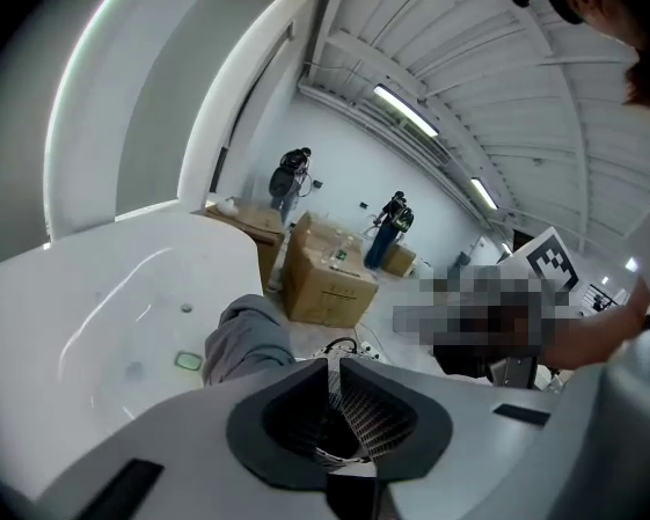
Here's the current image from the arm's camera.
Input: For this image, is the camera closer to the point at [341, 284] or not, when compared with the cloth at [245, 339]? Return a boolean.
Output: False
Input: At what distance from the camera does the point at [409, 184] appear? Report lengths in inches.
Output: Close to 136.9 in.
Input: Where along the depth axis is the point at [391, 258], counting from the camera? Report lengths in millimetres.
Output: About 3355 mm from the camera.
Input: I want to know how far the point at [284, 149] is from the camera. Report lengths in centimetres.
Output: It's roughly 285.7 cm from the lens.
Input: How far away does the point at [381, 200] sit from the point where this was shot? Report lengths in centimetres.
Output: It's 355.4 cm away.
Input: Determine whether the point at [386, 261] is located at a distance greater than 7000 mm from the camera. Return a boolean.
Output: False
